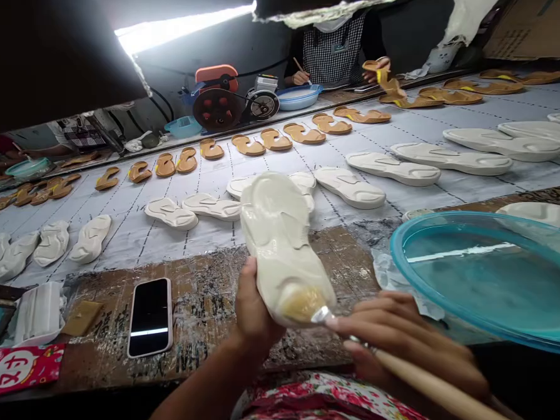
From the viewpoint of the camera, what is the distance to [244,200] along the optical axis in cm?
24.3

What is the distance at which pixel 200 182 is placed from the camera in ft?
2.319

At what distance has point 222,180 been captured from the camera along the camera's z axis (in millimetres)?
698

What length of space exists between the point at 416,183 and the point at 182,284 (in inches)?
24.97

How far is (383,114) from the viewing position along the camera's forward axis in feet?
3.038

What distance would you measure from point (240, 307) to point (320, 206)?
42.8 centimetres

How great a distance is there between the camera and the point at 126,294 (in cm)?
35.9

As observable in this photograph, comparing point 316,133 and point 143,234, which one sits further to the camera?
point 316,133

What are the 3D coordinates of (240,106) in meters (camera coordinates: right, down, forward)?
(-0.182, -0.629, 0.896)

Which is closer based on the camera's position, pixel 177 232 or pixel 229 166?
pixel 177 232

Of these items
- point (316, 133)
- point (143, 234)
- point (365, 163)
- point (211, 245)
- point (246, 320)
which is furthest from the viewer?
point (316, 133)

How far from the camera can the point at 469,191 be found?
0.578 metres

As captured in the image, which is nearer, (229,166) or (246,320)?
(246,320)

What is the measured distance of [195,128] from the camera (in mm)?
1045

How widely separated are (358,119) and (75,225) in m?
1.241

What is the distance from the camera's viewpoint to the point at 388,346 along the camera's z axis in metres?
0.147

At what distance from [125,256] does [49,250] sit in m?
0.300

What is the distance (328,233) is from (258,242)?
25.8 cm

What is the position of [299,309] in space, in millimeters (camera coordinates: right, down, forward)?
(15, 117, 187)

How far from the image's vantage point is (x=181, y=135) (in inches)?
40.69

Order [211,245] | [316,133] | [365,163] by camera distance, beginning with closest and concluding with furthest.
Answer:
[211,245] → [365,163] → [316,133]

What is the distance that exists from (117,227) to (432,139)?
42.63 inches

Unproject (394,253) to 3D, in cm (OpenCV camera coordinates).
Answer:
(16.2, 8.5, 34.4)
